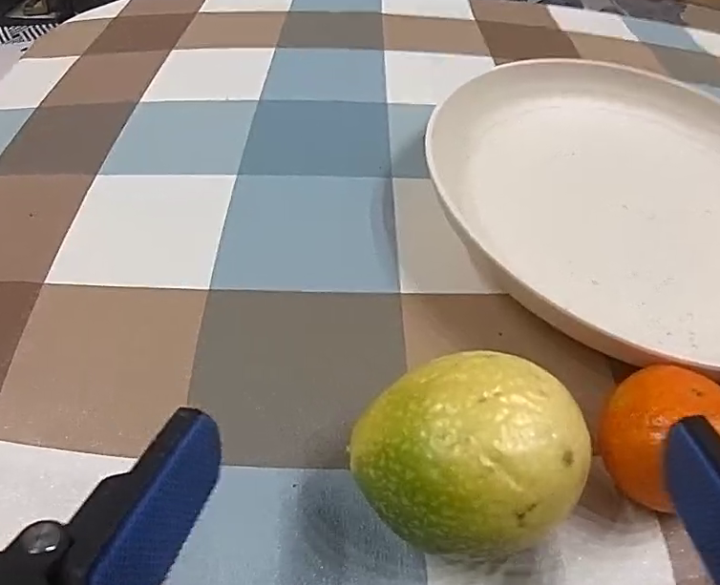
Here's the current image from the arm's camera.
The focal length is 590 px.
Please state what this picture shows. The picture shows two fruits and a pale plate on a table with a checked covering, with the gripper's jaws visible at the lower edges.
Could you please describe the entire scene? A table is covered with a checked cloth in brown, blue, grey and white. A pale, round plate with a raised rim rests on the right, and a yellow-green fruit and a smaller orange fruit lie in front of it. Two gripper jaws with blue inner surfaces extend into view from the lower left and lower right.
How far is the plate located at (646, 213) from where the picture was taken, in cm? 24.8 centimeters.
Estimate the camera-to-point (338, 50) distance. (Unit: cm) 35.7 centimeters.
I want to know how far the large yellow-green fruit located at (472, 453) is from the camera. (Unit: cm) 12.0 centimeters.
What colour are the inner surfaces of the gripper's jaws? The inner surfaces of the gripper's jaws are dark blue.
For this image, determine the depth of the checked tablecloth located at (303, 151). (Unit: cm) 27.6 centimeters.
